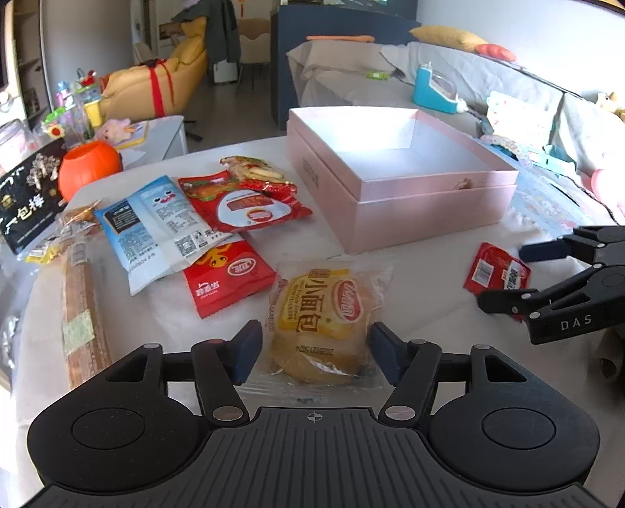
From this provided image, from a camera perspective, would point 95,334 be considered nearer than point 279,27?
Yes

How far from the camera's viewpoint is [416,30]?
3.921ft

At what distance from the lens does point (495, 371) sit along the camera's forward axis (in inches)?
2.84

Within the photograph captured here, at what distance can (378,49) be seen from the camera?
54.63 inches

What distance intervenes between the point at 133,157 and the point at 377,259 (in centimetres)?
75.5

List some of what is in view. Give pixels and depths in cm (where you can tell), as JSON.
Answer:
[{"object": "bread packet", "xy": [318, 324], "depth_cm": 13.0}, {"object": "table", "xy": [391, 297]}, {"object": "empty pink box", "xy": [395, 172]}]

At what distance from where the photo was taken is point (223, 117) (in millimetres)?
2130

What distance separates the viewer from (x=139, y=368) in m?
0.075

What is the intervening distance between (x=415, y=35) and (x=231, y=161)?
1639mm

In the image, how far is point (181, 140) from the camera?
88.2 centimetres

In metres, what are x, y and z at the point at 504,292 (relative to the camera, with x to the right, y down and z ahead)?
(0.138, 0.024, 0.179)

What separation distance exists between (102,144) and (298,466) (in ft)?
2.076

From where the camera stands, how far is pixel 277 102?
5.758ft

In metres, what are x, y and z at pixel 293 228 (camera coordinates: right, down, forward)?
(-0.018, -0.027, 0.258)

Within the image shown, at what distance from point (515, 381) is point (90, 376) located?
0.611ft

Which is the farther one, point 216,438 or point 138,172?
point 138,172

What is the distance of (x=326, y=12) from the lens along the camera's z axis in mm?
1307

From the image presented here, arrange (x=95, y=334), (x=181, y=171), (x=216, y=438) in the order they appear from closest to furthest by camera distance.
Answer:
(x=216, y=438) → (x=95, y=334) → (x=181, y=171)
